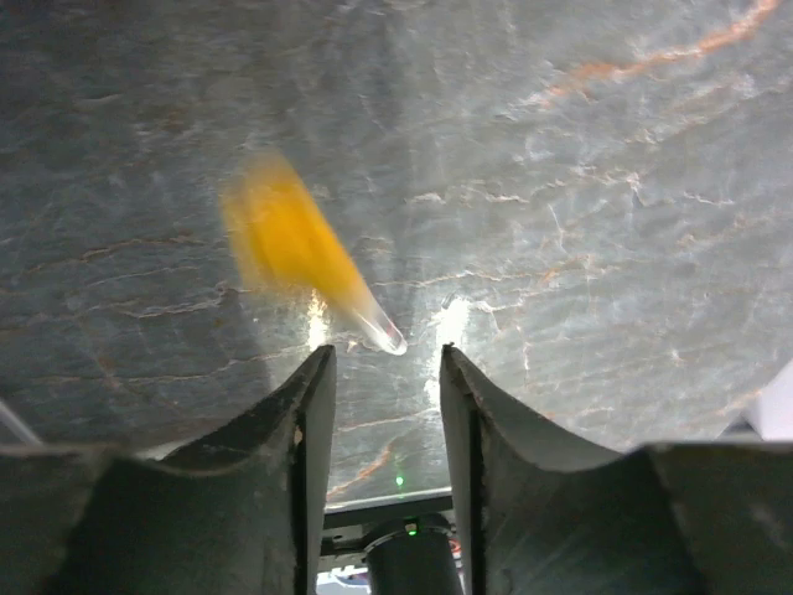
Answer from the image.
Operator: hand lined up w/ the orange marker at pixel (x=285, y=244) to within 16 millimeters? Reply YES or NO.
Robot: NO.
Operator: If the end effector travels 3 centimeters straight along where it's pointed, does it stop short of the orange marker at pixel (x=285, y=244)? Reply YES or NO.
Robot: YES.
